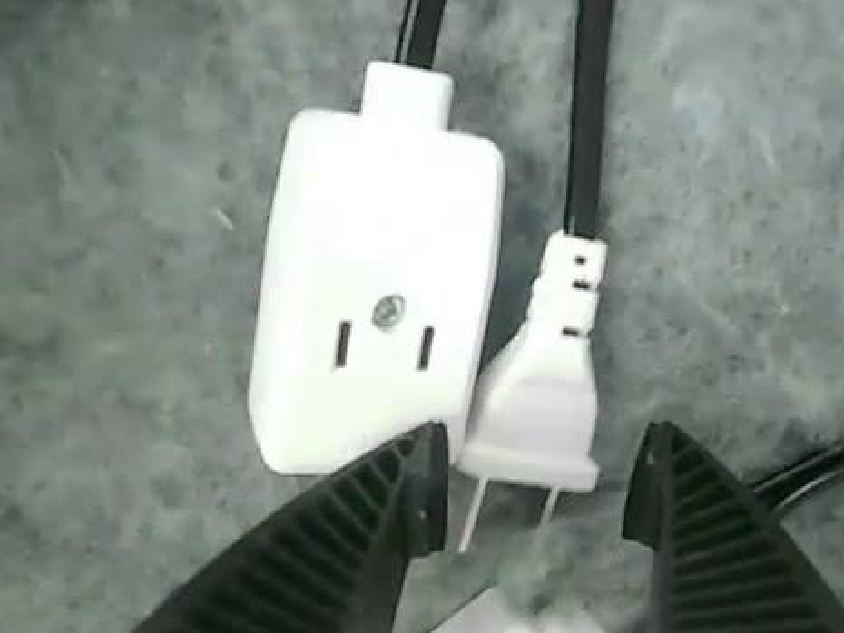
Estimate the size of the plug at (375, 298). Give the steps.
Physical size ≈ 5.3 cm
Opposite edges: (357, 455), (402, 66)
Size in the image = sqrt((402 - 357)^2 + (455 - 66)^2) = 392 px
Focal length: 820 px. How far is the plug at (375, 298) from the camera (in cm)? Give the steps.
Distance = focal length * physical size / size in the image = 820 * 5.3 / 392 = 11.1 cm
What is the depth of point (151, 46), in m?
0.118
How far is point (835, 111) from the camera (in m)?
0.130
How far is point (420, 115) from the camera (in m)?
0.109
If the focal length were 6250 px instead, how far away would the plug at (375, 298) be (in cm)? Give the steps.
Distance = focal length * physical size / size in the image = 6250 * 5.3 / 392 = 84.5 cm
